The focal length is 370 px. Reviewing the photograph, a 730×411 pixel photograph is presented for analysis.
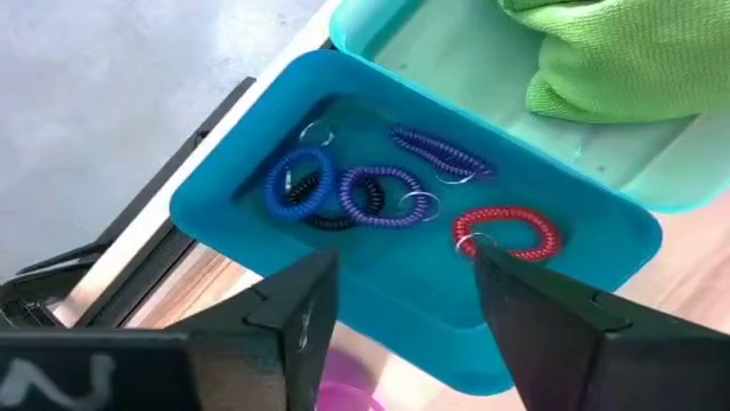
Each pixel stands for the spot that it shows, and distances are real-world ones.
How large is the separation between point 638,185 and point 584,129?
4.6cm

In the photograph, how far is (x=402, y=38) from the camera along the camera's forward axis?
0.228 metres

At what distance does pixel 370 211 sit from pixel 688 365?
0.187 meters

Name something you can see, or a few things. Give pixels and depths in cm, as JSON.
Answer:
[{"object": "cloth-filled green bin", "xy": [639, 177], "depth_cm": 21.8}, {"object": "blue bin", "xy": [262, 182], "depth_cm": 23.3}]

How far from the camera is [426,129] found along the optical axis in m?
0.212

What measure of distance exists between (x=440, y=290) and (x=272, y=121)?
14.3 cm

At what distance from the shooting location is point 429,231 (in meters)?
0.231

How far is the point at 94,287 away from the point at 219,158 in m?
0.146

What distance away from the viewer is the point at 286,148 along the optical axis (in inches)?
8.87

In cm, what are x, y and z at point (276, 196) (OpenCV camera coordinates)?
(-5.6, -0.8, 22.7)

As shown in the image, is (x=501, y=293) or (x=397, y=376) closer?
(x=501, y=293)

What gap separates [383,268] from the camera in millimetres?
235

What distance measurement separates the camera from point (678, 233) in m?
0.235

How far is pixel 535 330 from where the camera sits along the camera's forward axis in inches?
2.88

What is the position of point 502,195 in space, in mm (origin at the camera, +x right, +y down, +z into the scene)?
(81, -8, 222)

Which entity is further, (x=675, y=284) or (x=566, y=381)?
(x=675, y=284)

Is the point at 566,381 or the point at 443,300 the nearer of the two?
the point at 566,381

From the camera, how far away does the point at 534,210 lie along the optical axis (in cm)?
21.7
